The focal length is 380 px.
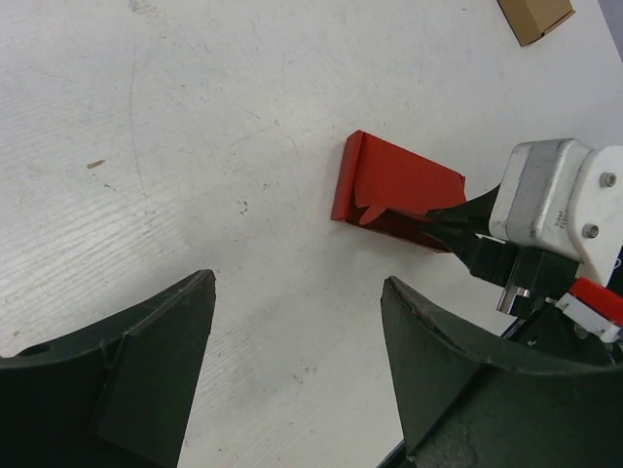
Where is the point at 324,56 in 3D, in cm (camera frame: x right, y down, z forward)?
(1.4, -17.0, 35.6)

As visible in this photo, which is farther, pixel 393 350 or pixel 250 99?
pixel 250 99

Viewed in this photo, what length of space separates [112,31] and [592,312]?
33.8 centimetres

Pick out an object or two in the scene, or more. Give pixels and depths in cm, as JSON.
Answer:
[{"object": "paper box", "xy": [394, 185], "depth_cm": 32.4}]

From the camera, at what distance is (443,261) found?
0.398 m

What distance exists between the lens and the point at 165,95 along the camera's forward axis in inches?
11.58

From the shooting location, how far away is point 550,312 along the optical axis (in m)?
0.464

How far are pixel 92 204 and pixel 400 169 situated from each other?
24.3 centimetres

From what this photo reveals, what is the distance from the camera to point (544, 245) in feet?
0.453

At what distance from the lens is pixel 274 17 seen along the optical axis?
1.106 ft

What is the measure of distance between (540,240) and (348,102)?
10.42 inches

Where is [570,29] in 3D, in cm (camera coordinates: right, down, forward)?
(36.0, -28.7, 52.1)

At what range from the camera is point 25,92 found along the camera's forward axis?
0.841 feet

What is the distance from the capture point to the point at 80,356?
2.69 inches

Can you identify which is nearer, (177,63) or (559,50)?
(177,63)

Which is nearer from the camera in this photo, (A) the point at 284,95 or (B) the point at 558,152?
(B) the point at 558,152

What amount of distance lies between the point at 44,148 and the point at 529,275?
0.979ft

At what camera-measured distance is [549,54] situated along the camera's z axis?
1.634ft
